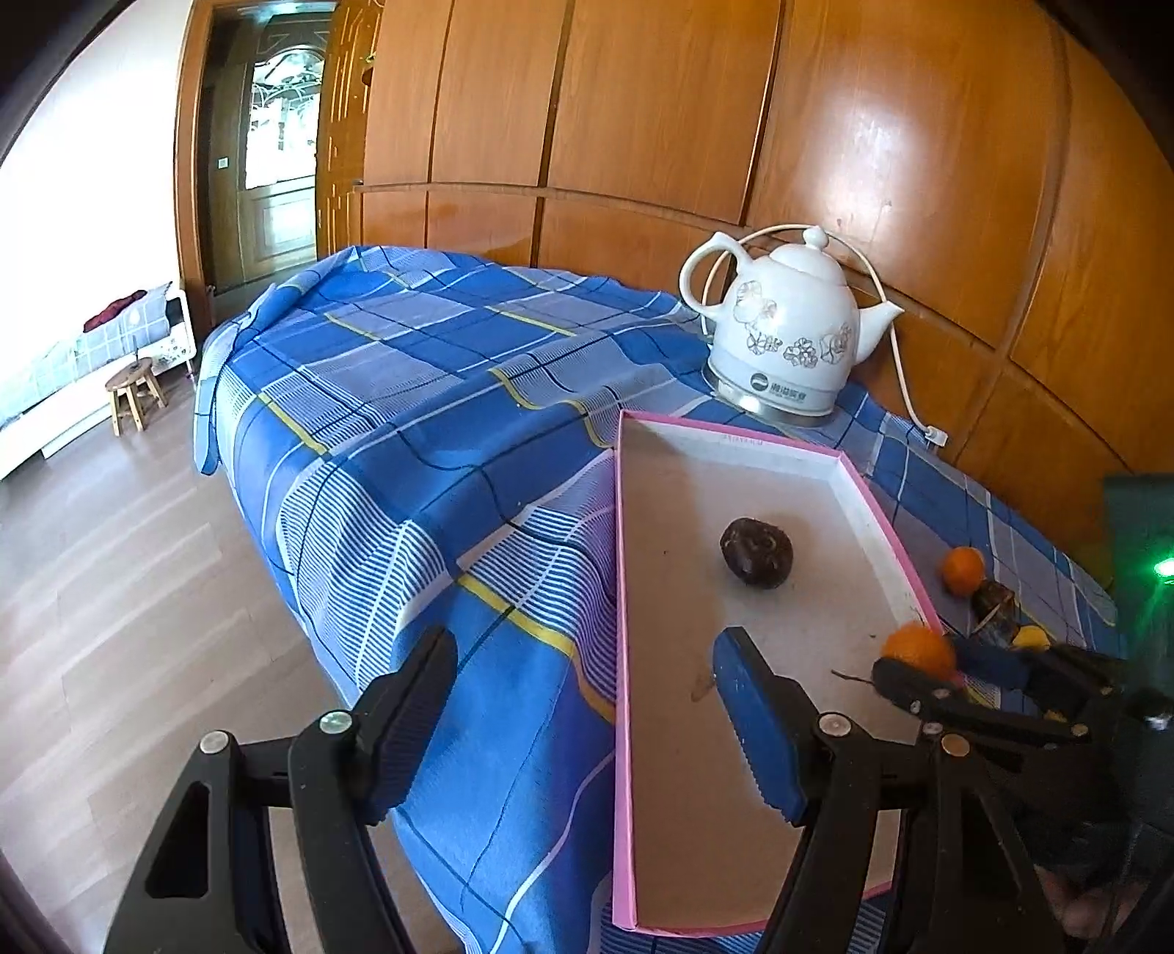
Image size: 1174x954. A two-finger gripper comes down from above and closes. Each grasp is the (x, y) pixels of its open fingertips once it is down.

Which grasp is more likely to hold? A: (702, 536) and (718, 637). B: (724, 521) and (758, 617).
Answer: B

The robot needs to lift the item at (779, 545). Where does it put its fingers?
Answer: [[701, 537], [798, 592]]

